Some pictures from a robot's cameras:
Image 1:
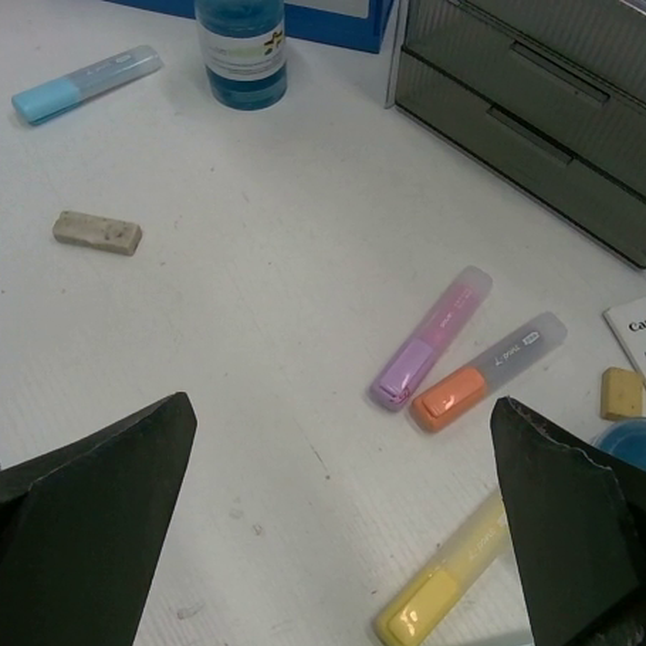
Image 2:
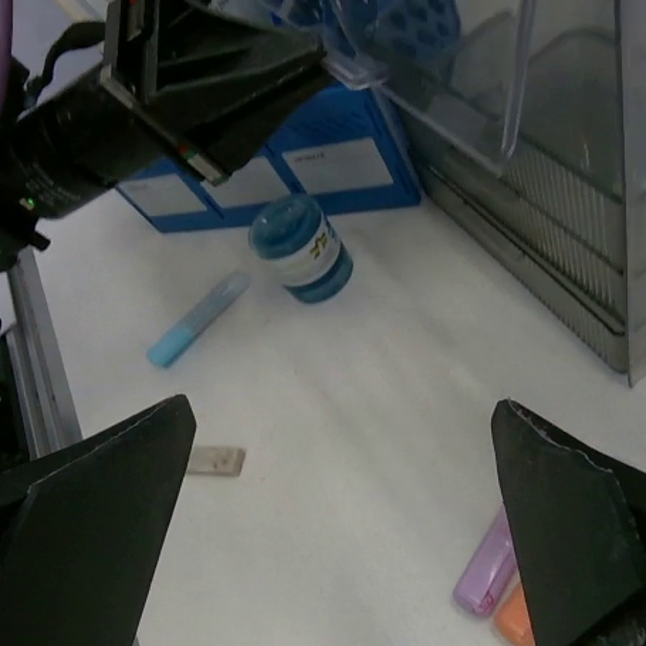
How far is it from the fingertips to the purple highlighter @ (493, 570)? The fingertips are 207 mm from the purple highlighter @ (493, 570).
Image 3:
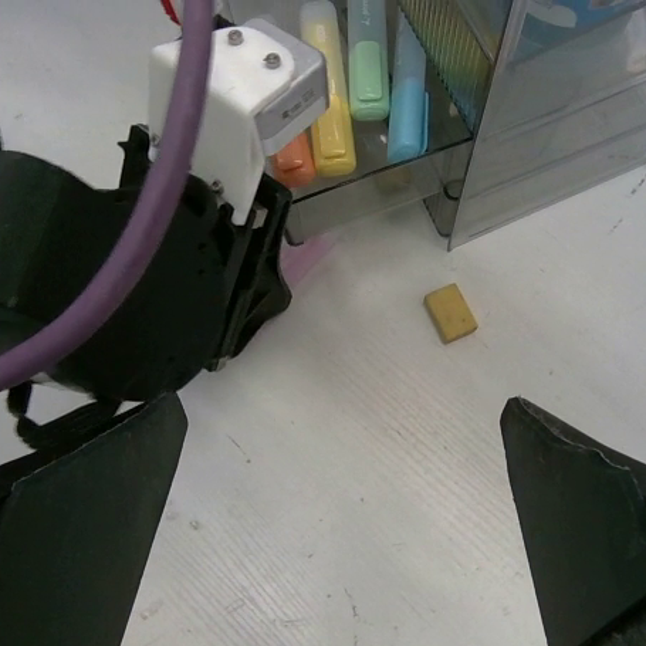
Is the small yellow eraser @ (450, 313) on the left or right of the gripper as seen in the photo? From what I can see, right.
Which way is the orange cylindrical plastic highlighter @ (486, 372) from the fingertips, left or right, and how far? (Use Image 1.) For the orange cylindrical plastic highlighter @ (486, 372): 81 mm to the right.
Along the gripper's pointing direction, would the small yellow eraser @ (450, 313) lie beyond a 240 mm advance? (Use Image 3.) Nope.
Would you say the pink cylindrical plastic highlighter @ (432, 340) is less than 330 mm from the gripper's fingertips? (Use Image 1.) Yep.
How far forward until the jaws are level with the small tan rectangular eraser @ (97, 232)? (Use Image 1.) Close to 214 mm.
